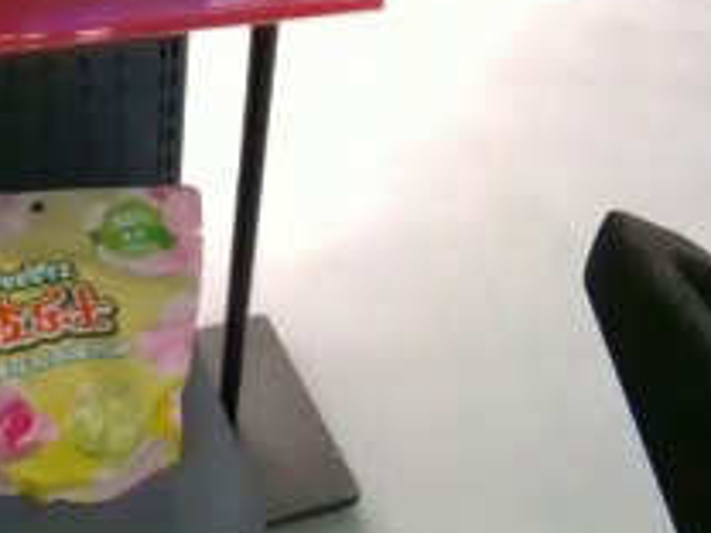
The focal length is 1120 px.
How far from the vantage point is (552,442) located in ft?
5.05

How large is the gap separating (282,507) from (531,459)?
0.34 metres

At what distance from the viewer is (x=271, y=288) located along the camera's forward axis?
5.417ft

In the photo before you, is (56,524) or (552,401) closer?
(56,524)

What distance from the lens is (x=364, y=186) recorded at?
1853 mm

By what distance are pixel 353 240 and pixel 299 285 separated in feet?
0.44

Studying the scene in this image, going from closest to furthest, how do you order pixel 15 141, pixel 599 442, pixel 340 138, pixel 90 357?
pixel 90 357 → pixel 15 141 → pixel 599 442 → pixel 340 138

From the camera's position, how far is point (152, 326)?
0.63 metres

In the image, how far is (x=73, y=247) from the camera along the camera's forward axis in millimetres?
587

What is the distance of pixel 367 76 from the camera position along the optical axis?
6.755 ft

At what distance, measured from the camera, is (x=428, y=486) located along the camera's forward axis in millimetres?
1449

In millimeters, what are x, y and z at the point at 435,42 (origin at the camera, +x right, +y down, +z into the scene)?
(133, -411, 2167)

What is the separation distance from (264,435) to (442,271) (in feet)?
1.48

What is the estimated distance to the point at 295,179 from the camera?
183.1 cm

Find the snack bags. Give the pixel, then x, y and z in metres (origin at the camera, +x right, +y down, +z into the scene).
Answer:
(46, 326), at (-0.173, 0.033, 0.612)

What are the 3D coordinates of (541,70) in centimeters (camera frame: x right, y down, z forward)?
(31.3, -35.1, 215.3)

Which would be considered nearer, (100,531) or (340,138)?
(100,531)

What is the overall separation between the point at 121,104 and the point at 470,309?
38.72 inches
